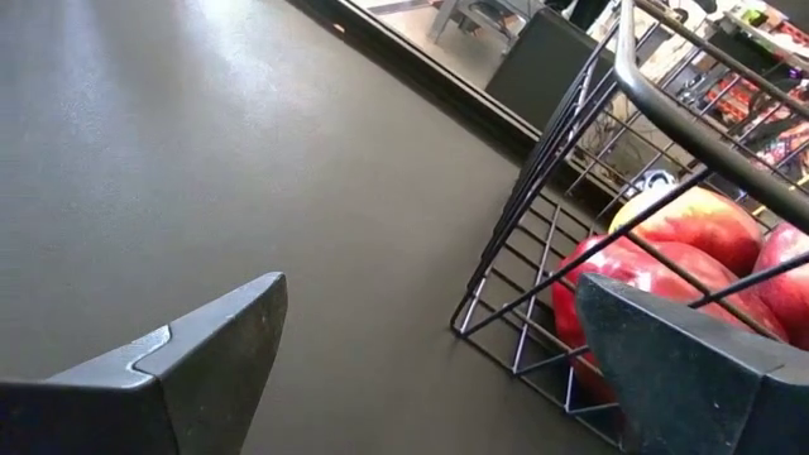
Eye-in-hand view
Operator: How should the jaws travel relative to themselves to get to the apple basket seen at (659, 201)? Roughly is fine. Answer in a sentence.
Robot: To land the fingertips on the apple basket, translate the gripper 51 millimeters right, 26 millimeters up and 3 millimeters back.
